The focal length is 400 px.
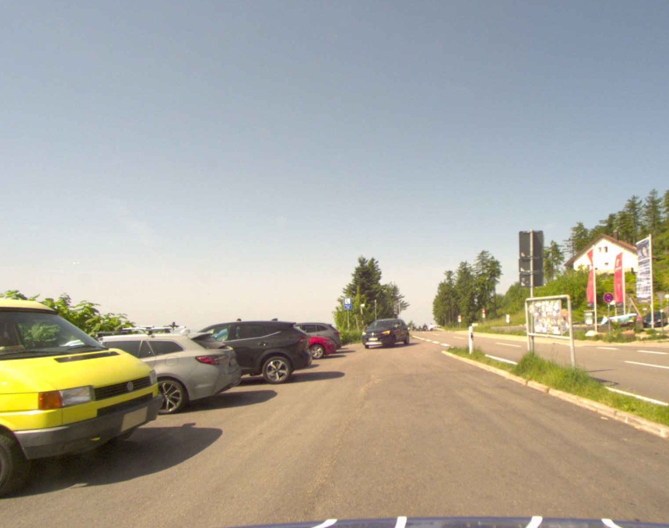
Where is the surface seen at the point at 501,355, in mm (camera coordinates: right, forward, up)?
(6987, 15312, -3720)

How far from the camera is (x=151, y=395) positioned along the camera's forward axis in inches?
220

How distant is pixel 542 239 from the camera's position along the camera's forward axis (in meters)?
8.47

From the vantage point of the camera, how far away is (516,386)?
822cm

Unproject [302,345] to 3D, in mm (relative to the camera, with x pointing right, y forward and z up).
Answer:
(-712, 10101, -2037)

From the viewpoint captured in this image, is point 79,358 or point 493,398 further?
point 493,398

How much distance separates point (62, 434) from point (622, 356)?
55.0 ft

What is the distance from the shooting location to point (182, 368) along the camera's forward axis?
24.1 ft

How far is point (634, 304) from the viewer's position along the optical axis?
1627 inches

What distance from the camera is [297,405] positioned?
25.6ft

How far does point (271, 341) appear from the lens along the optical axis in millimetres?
10103

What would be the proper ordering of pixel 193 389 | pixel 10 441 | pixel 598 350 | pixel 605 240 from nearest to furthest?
pixel 10 441 < pixel 193 389 < pixel 598 350 < pixel 605 240

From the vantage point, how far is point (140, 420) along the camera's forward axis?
4959mm

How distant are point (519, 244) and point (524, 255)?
12.5 inches

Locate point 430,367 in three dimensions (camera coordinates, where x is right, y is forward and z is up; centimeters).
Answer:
(327, 1266, -344)

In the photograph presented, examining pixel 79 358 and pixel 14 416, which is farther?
pixel 79 358

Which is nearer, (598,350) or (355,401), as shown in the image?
(355,401)

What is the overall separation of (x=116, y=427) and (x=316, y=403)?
13.0ft

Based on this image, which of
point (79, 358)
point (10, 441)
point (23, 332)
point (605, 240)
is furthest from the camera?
point (605, 240)

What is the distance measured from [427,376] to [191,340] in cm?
606

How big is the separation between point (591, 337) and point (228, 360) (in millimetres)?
23280

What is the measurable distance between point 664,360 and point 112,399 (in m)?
15.5

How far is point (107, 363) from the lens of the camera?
5.79 meters
